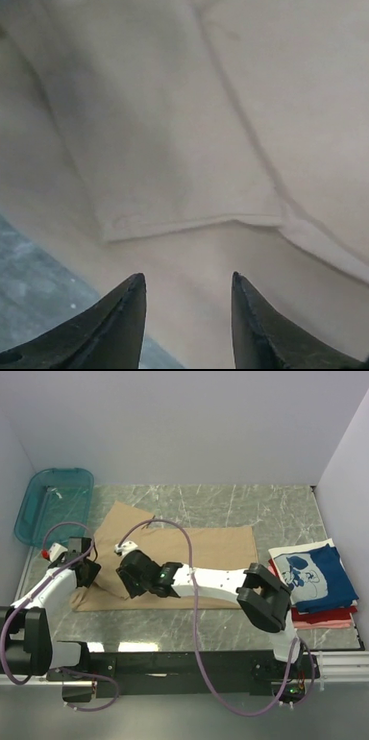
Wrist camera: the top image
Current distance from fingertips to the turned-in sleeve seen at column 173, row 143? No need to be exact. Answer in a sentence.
The turned-in sleeve seen at column 173, row 143 is 0.10 meters away.
